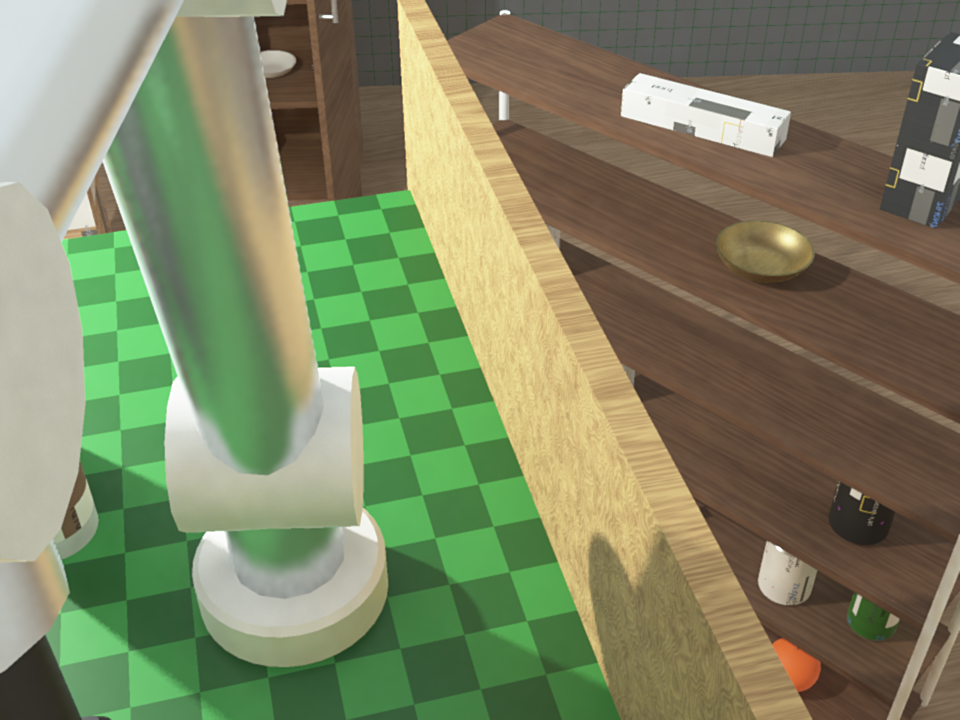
- Ranking the spot at (299, 653) and the spot at (379, 506) by distance from the camera, which comes out farther? Format: JSON
- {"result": "spot at (379, 506)"}
- Report the point-to-point distance between the spot at (273, 250) and the spot at (299, 653). Use cm. Roughly is fine. Format: JSON
- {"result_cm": 27}
- Could you estimate how far the spot at (291, 503) is from the camera (cm)? Roughly is fine. Format: JSON
- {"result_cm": 58}
